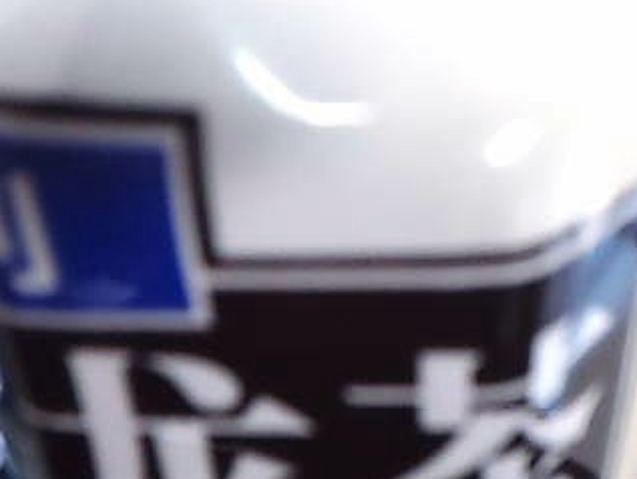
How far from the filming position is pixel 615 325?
0.252 metres

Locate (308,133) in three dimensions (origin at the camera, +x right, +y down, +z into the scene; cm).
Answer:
(-0.1, -0.6, 4.9)

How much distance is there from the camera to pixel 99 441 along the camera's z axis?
5.5 cm

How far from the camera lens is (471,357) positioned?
2.06 inches

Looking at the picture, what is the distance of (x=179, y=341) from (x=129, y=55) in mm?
16

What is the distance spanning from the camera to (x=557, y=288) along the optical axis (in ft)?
0.188

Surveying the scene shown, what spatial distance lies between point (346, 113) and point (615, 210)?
0.135 metres

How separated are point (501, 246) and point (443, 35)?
1.2cm

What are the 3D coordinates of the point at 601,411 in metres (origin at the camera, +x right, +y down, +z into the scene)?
(0.072, 0.044, 0.231)

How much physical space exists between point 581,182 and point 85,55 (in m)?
0.031

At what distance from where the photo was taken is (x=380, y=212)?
49 mm

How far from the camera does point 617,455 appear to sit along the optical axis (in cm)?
21.7

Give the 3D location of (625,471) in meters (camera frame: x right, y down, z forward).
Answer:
(0.069, 0.052, 0.203)

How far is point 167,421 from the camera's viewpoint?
53 mm

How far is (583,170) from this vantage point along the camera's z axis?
5.6 cm

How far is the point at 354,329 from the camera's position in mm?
50
